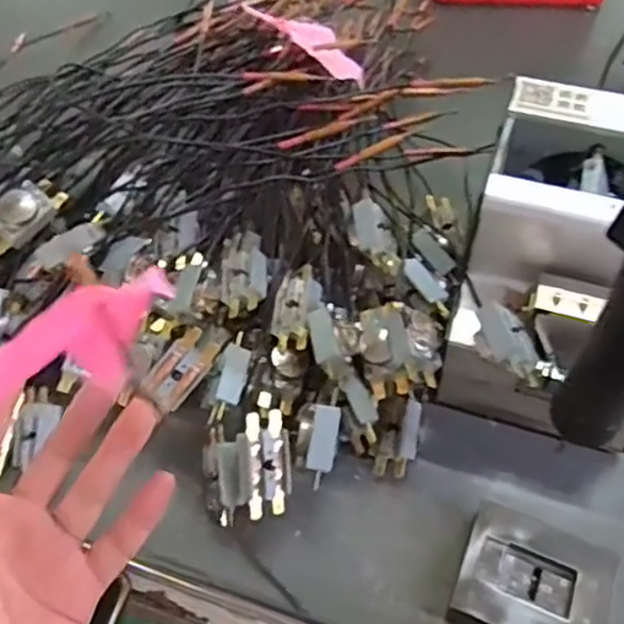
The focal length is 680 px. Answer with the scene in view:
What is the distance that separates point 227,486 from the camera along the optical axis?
0.414m

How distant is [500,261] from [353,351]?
0.347 ft

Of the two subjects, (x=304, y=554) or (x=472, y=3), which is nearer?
(x=304, y=554)

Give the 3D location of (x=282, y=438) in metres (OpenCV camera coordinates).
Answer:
(-0.017, 0.075, 0.410)

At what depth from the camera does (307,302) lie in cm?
44.2

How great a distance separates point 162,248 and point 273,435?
6.33 inches

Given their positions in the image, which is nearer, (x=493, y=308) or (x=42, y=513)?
(x=42, y=513)

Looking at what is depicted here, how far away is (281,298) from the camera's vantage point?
44.9 centimetres

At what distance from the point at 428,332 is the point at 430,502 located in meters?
0.111

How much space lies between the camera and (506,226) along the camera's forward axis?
39.6cm

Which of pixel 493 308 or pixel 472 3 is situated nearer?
pixel 493 308

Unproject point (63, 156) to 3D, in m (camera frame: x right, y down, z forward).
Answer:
(-0.180, -0.113, 0.491)

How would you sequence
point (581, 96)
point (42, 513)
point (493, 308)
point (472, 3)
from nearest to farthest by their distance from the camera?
point (42, 513), point (493, 308), point (581, 96), point (472, 3)

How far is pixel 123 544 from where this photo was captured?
0.307 meters

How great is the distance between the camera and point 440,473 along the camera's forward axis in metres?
0.449

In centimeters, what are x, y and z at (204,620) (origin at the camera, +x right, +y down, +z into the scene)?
(-6.6, 18.9, 42.9)

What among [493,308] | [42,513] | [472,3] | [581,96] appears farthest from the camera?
[472,3]

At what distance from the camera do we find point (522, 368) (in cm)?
37.3

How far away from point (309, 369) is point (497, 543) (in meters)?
0.151

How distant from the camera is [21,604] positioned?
29.8 centimetres

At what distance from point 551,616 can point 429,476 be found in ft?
0.354

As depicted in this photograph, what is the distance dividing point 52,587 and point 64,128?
0.321m

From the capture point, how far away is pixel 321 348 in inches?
16.07
